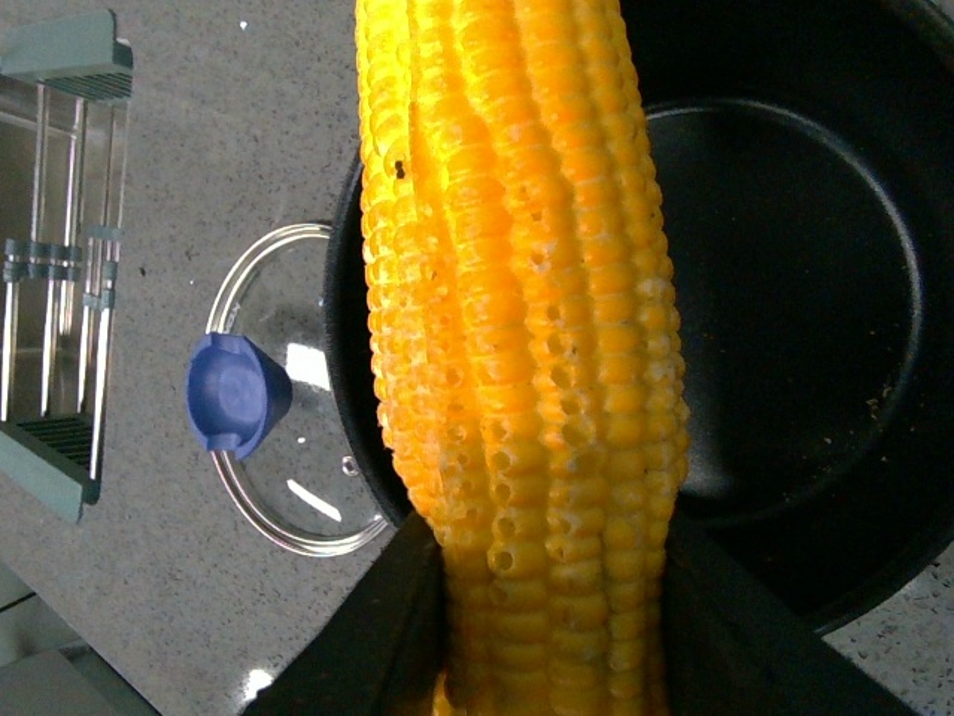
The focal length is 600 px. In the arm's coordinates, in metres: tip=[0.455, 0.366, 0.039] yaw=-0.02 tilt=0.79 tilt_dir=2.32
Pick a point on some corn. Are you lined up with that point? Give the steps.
Corn: pixel (528, 366)
Spot straight below the gripper: (524, 498)
Gap right in the picture ≈ 0.012 m
Gap up in the picture ≈ 0.022 m
Picture right, in the arm's axes = (cos(yaw), sin(yaw)) = (cos(-0.02), sin(-0.02)) = (1.000, -0.020)
Picture up, in the arm's axes = (-sin(yaw), cos(yaw)) = (0.020, 1.000)
Move = gap right * picture right + gap up * picture up = 0.012 * (1.000, -0.020) + 0.022 * (0.020, 1.000) = (0.012, 0.022) m
New position = tip + move = (0.455, 0.366) + (0.012, 0.022) = (0.467, 0.388) m
Length of the move = sqrt(0.012^2 + 0.022^2) = 0.025 m
Lined up (within 0.02 m)? 0.025 >= 0.02, so no
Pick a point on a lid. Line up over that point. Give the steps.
Lid: pixel (300, 488)
Spot straight below the gripper: (524, 498)
Gap right in the picture ≈ -0.206 m
Gap up in the picture ≈ -0.043 m
Picture right, in the arm's axes = (cos(yaw), sin(yaw)) = (cos(-0.02), sin(-0.02)) = (1.000, -0.020)
Picture up, in the arm's axes = (-sin(yaw), cos(yaw)) = (0.020, 1.000)
Move = gap right * picture right + gap up * picture up = -0.206 * (1.000, -0.020) + (-0.043) * (0.020, 1.000) = (-0.207, -0.039) m
New position = tip + move = (0.455, 0.366) + (-0.207, -0.039) = (0.248, 0.327) m
Length of the move = sqrt((-0.207)^2 + (-0.039)^2) = 0.211 m
Lined up before moving (within 0.02 m)? 0.211 >= 0.02, so no
